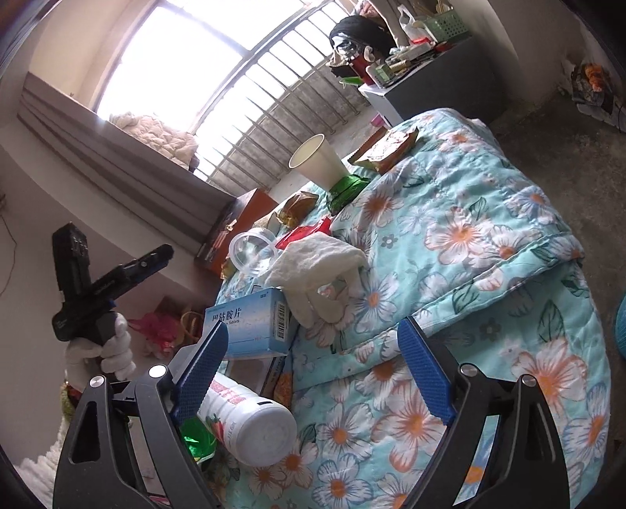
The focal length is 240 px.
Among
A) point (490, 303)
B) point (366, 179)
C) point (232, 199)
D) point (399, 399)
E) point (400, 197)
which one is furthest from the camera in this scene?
point (232, 199)

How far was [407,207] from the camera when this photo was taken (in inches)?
9.94

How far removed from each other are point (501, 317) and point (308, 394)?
0.200 meters

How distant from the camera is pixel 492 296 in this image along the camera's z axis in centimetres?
13.4

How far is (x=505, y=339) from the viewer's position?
123 mm

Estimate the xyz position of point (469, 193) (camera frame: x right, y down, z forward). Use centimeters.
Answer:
(15.8, -6.5, 19.6)

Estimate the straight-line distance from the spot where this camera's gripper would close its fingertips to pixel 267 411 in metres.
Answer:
0.093

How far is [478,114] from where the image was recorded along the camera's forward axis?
28.81 inches

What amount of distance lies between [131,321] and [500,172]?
1745 mm

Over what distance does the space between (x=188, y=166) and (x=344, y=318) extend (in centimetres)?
200.6

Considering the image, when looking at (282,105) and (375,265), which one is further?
(282,105)

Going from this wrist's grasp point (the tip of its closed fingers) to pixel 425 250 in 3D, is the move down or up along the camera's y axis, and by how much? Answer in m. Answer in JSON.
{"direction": "up", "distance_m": 0.044}

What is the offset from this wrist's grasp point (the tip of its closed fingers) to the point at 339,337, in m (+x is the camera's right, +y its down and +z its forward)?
(0.029, 0.044, 0.106)

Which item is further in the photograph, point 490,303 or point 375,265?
point 375,265

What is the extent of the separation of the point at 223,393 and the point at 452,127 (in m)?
0.421

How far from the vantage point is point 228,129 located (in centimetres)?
196.1

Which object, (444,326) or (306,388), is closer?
(444,326)

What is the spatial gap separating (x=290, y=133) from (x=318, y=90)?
50.6 centimetres

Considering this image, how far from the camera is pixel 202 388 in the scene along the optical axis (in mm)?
84

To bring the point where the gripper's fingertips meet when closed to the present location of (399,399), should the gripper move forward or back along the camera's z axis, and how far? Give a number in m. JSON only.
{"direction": "forward", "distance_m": 0.034}

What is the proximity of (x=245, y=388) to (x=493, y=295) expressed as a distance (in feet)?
0.748

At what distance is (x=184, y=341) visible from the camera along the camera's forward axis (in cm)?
114.1

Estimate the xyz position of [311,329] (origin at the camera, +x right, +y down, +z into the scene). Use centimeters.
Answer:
(0.1, 8.0, 26.7)

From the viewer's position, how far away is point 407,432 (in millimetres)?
141

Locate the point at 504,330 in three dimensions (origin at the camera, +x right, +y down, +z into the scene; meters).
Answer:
(0.141, 0.052, 0.127)

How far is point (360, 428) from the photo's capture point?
0.555 ft

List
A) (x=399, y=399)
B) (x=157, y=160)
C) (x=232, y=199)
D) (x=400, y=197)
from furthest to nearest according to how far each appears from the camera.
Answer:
(x=232, y=199) → (x=157, y=160) → (x=400, y=197) → (x=399, y=399)
